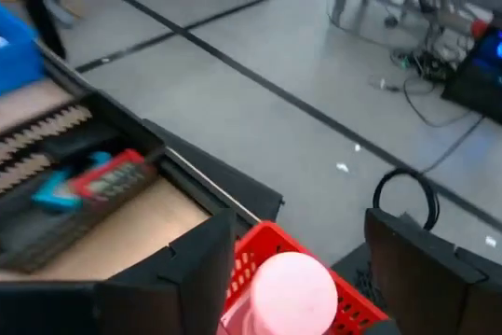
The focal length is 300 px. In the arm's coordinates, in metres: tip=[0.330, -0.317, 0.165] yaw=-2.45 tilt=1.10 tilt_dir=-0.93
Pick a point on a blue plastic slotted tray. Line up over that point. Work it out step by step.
Blue plastic slotted tray: at (6, 67)
Spot straight below the gripper: (279, 282)
Error right in the image ≈ -0.292 m
Error up in the image ≈ 0.240 m
Image right, in the arm's axes = (cos(yaw), sin(yaw)) = (cos(-2.45), sin(-2.45)) = (-0.770, -0.638)
Image up, in the arm's axes = (-sin(yaw), cos(yaw)) = (0.638, -0.770)
Move = error right × image right + error up × image up = -0.292 × (-0.770, -0.638) + 0.240 × (0.638, -0.770) = (0.378, 0.001) m
Goal = tip + move = (0.330, -0.317) + (0.378, 0.001) = (0.708, -0.316) m
Length of the move = √(0.378² + 0.001²) = 0.378 m
Lined up before moving (within 0.02 m)? 0.378 ≥ 0.02, so no
